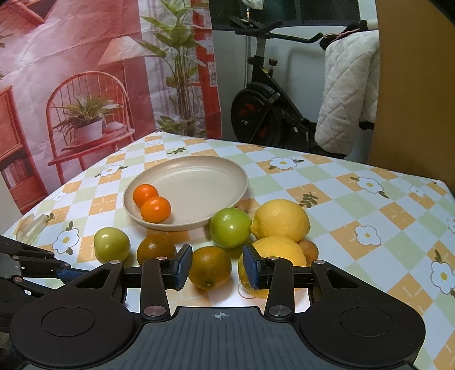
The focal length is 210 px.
the green fruit at pixel (229, 225) measured width: 0.044 meters.
depth at the orange fruit at pixel (155, 210): 0.272 meters.
distant one of the yellow fruit at pixel (281, 217), the plate at pixel (198, 185): The plate.
the green fruit at pixel (229, 225) depth value: 0.225 meters.
